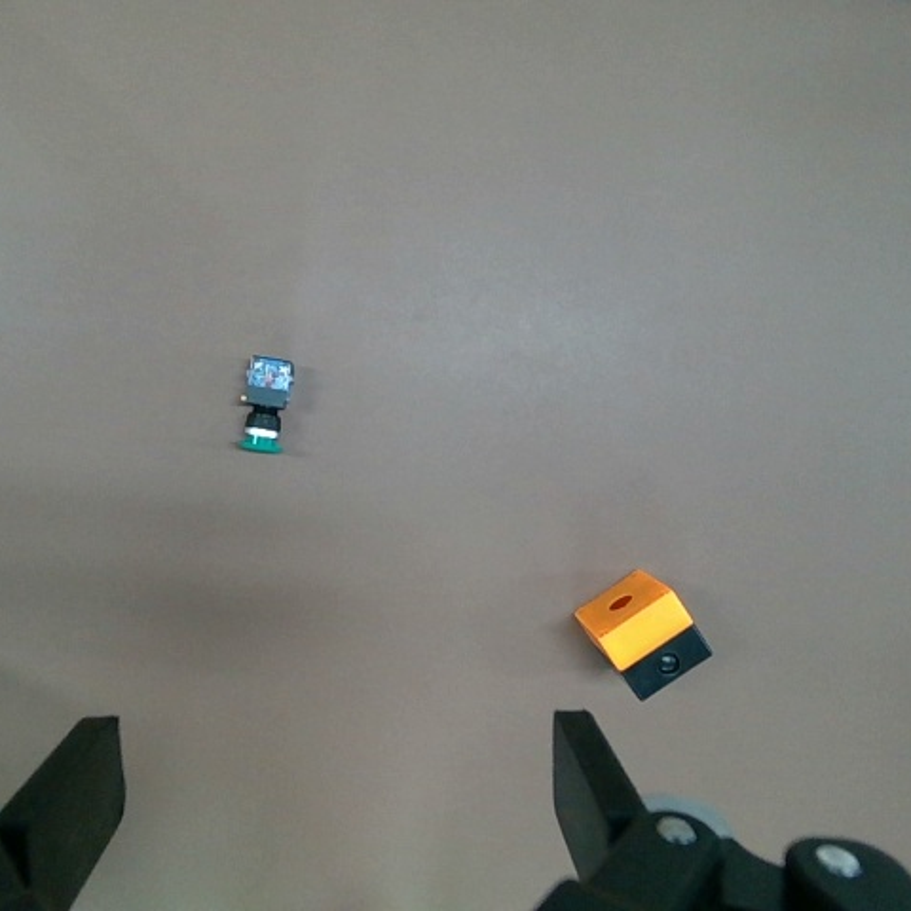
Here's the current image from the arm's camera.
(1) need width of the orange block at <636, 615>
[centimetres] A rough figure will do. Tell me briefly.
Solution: Edge to edge, the orange block at <636, 615> spans 8 cm.
